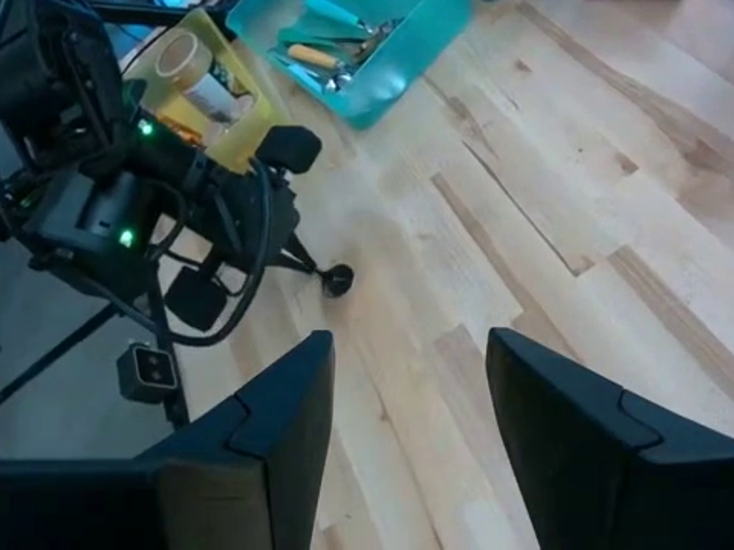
### Check whether the distance from the camera to the spot at pixel (728, 268) is below 0.74 m. True or false?
True

### Can you tell if the spot at pixel (193, 497) is closer to the camera than the spot at pixel (343, 54)? True or false?
True

### How much distance separates the camera from the spot at pixel (352, 167)?
0.506 m

### How far back from the lens is the spot at pixel (326, 353)?
0.094 m

### depth of the spot at pixel (407, 405)
0.389 m

### Work out how far the spot at pixel (618, 200) is from the camera's viewpoint.
0.370 m

### Distance, the spot at pixel (343, 54) to the spot at pixel (618, 200)?
0.351 m

